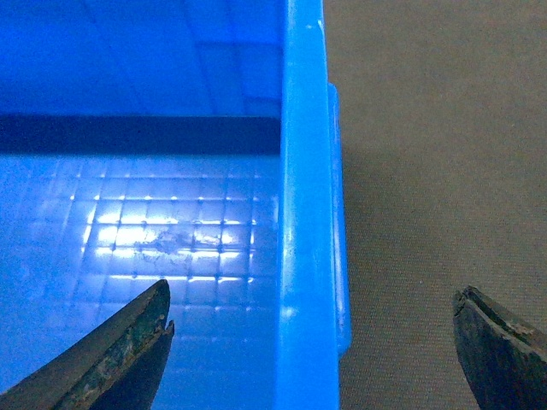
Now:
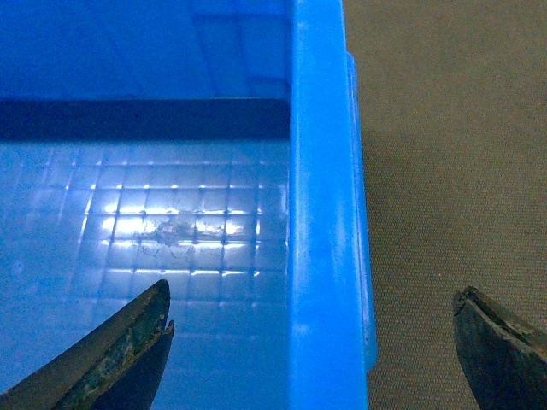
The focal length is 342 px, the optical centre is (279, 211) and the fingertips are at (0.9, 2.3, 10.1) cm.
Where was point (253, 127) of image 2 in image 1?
[248, 144]
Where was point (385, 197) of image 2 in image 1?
[371, 210]
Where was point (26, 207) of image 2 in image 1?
[33, 216]
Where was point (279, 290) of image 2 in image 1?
[271, 295]
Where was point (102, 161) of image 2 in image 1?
[105, 173]
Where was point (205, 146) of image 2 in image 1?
[204, 161]
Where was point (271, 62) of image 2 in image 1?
[265, 85]
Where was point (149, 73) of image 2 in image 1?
[152, 92]
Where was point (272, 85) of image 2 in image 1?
[266, 105]
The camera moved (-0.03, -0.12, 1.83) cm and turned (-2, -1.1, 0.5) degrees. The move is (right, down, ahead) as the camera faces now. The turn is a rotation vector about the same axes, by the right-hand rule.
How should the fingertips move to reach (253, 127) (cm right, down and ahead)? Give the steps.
Match in image 1: (248, 144)
Lens distortion: small
Corrected for the turn = (248, 144) rotated by (2, 1.1, -0.5) degrees = (254, 132)
Parallax in y = 132 - 127 = 5 px, too small to triangulate
Estimated depth: about 27.9 cm
Right of the camera = (x - centre x) * depth / focal length = (253 - 279) * 27.9 / 342 = -2.1 cm
Down from the camera = (y - centre y) * depth / focal length = (127 - 211) * 27.9 / 342 = -6.9 cm
Offset = (right, down, depth) - fingertips = (-2.1, -6.9, 27.9) - (0.9, 2.3, 10.1) = (-3.0, -9.2, 17.8) cm
Between the fingers? no
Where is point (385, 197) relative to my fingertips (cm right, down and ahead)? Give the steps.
Match in image 1: (371, 210)
Lens distortion: small
Corrected for the turn = (371, 210) rotated by (2, 1.1, -0.5) degrees = (378, 197)
Parallax in x = 378 - 385 = -7 px, too small to triangulate
Estimated depth: about 26.6 cm
Right of the camera = (x - centre x) * depth / focal length = (385 - 279) * 26.6 / 342 = 8.2 cm
Down from the camera = (y - centre y) * depth / focal length = (197 - 211) * 26.6 / 342 = -1.1 cm
Offset = (right, down, depth) - fingertips = (8.2, -1.1, 26.6) - (0.9, 2.3, 10.1) = (7.3, -3.4, 16.5) cm
Between the fingers? no
